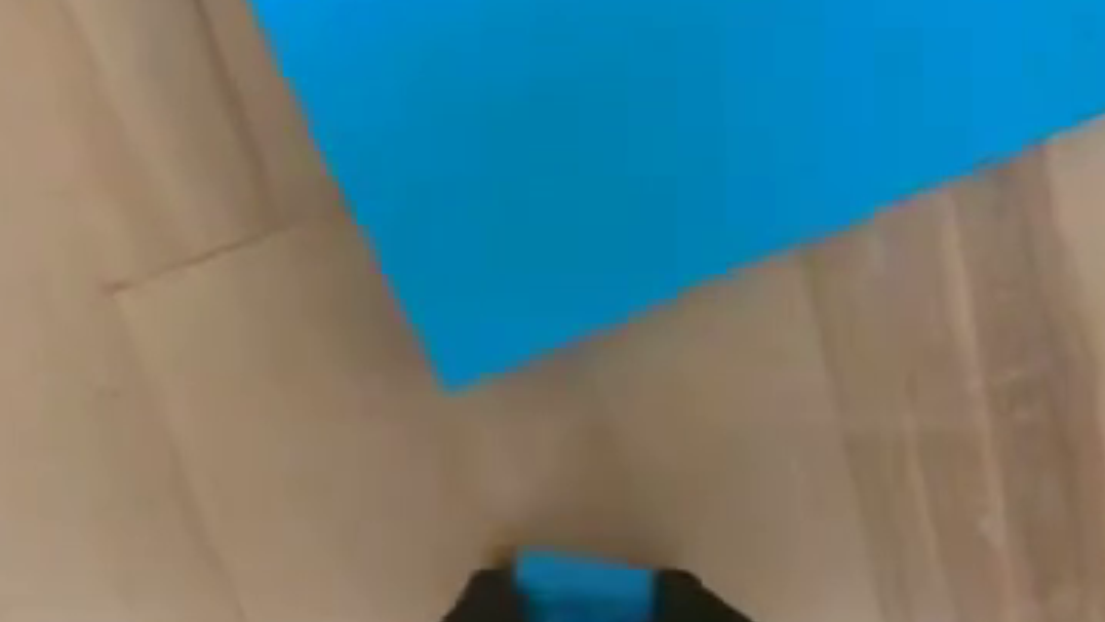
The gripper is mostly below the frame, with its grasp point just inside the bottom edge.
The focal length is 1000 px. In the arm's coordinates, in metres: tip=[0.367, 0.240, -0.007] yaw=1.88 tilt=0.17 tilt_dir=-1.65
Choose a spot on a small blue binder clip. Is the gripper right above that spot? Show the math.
Small blue binder clip: at (577, 598)
Spot straight below the gripper: (579, 608)
Gap right in the picture ≈ -0.001 m
Gap up in the picture ≈ 0.004 m
Picture right, in the arm's axes = (cos(yaw), sin(yaw)) = (cos(1.88), sin(1.88)) = (-0.304, 0.953)
Picture up, in the arm's axes = (-sin(yaw), cos(yaw)) = (-0.953, -0.304)
Move = gap right × picture right + gap up × picture up = -0.001 × (-0.304, 0.953) + 0.004 × (-0.953, -0.304) = (-0.004, -0.002) m
Goal = tip + move = (0.367, 0.240) + (-0.004, -0.002) = (0.363, 0.238) m
Distance to move = √((-0.004)² + (-0.002)²) = 0.004 m
Lined up (within 0.02 m)? 0.004 < 0.02, so yes
